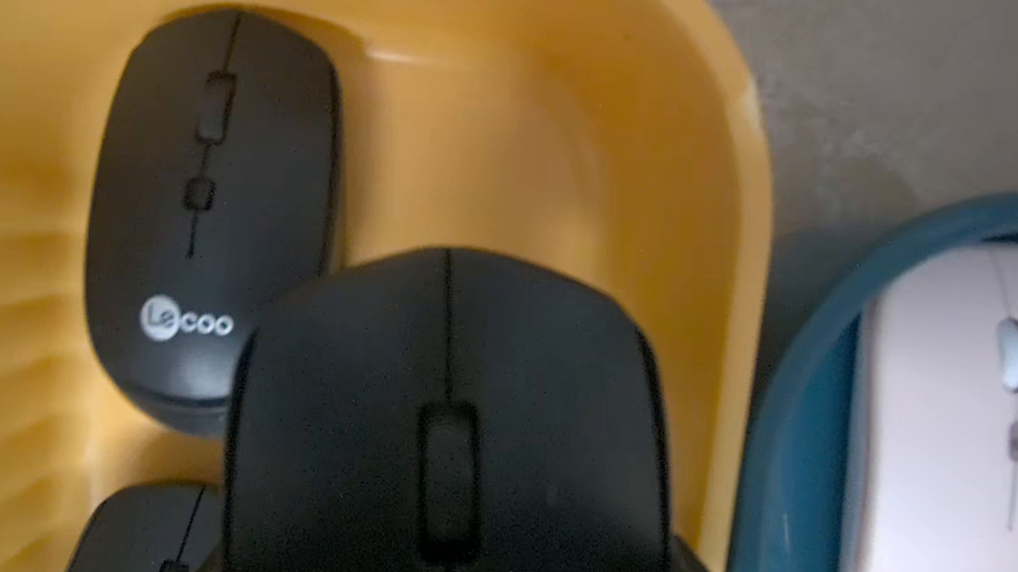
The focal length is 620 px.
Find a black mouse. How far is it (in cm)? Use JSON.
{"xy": [211, 225], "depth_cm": 14.1}
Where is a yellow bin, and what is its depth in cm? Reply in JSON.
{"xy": [553, 133], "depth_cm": 16.4}
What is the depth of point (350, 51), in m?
0.161
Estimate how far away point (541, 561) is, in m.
0.073
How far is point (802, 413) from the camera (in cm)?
17.4
